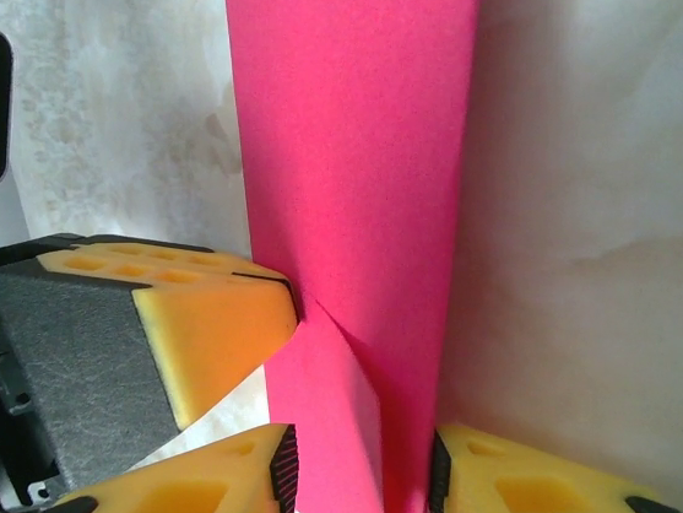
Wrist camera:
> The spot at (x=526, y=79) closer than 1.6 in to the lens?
no
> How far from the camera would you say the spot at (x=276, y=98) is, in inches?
The camera is 5 in from the spot at (x=276, y=98).
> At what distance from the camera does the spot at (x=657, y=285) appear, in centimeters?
The depth is 7 cm.
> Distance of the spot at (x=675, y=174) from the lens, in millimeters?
61 mm.
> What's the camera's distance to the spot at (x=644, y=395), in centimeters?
Maybe 7 cm.
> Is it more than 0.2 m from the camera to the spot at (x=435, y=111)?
no
